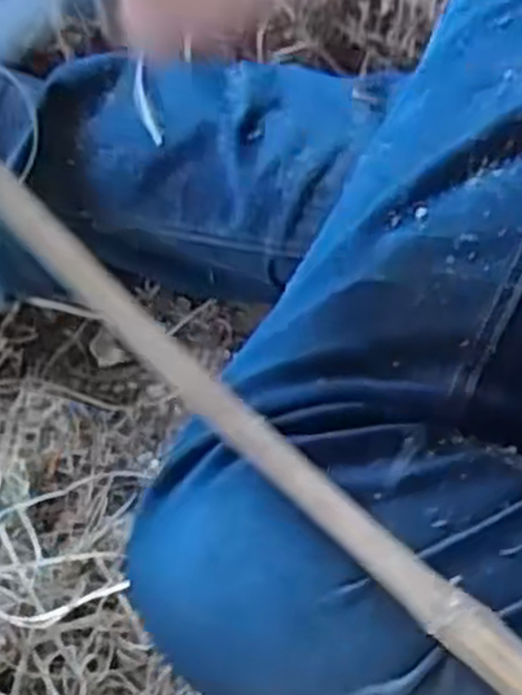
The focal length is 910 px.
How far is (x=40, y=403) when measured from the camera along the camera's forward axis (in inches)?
24.64

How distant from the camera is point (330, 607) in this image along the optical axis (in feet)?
0.99

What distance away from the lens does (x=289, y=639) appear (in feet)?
0.97

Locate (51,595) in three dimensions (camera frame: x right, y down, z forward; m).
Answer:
(-0.133, 0.159, 0.572)

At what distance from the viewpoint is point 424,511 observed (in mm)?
325

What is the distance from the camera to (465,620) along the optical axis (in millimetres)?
292

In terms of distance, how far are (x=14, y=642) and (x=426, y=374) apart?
1.110 feet

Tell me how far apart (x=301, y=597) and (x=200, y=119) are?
0.37 meters

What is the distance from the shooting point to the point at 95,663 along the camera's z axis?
0.55m

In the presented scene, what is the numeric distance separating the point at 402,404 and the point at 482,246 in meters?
0.09

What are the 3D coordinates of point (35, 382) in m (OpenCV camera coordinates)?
(-0.152, 0.027, 0.636)

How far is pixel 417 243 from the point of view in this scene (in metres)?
0.39

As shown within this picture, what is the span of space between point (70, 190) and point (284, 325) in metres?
0.29

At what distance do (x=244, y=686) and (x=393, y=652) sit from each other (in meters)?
0.06

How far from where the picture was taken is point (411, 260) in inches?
15.22

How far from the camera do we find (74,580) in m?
0.58

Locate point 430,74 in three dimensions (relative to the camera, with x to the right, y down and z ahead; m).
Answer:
(0.089, -0.138, 0.497)
